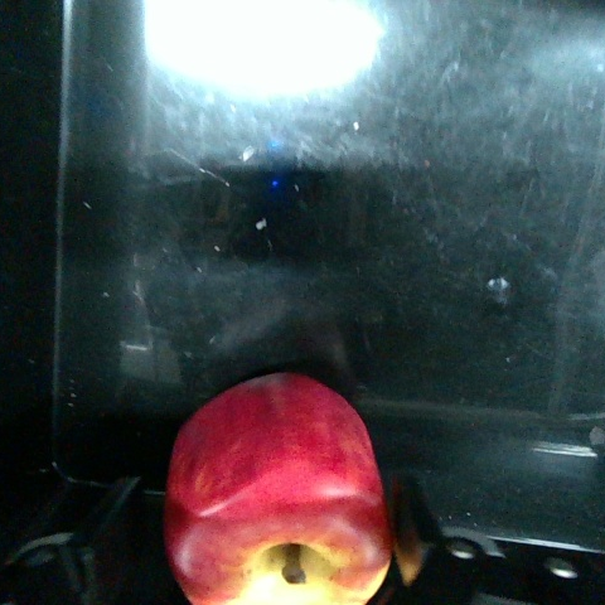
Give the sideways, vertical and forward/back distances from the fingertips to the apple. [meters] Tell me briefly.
That's 0.004 m to the right, 0.019 m up and 0.039 m back.
